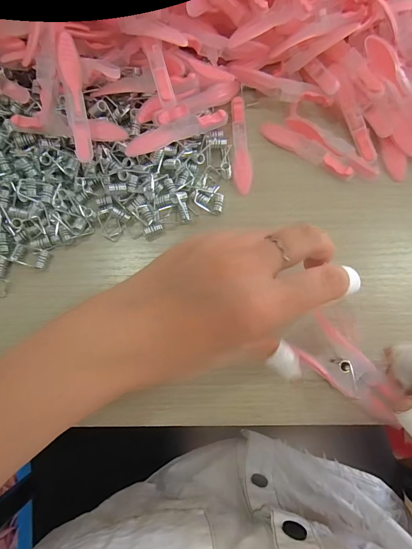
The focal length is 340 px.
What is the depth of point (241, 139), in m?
0.251
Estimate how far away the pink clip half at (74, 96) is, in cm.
22.3
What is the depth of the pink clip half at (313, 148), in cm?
25.5
